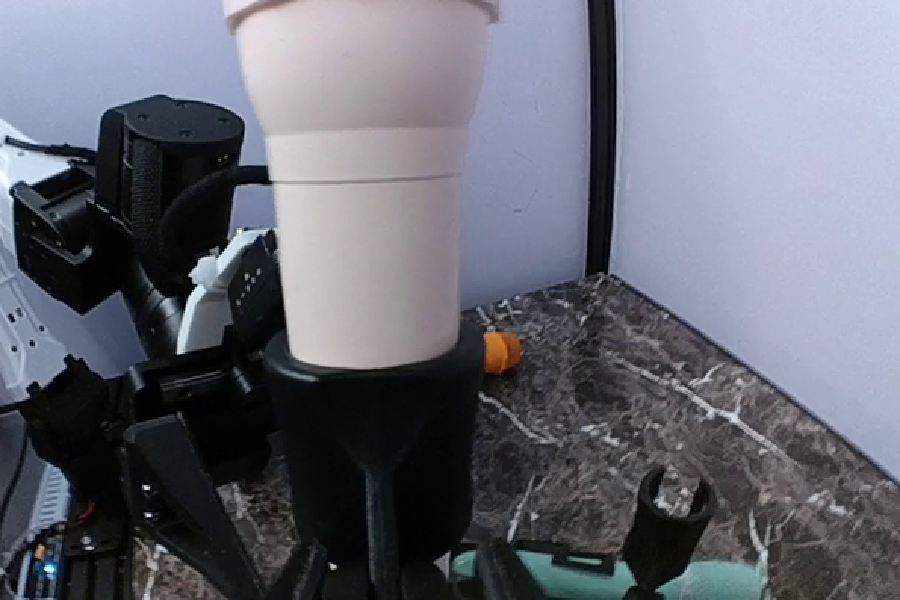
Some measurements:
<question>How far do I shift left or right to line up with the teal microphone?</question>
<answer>21.9 centimetres to the right</answer>
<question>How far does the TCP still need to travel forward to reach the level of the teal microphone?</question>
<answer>10.4 centimetres</answer>
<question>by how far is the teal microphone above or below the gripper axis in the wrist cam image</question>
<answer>21.8 centimetres down</answer>
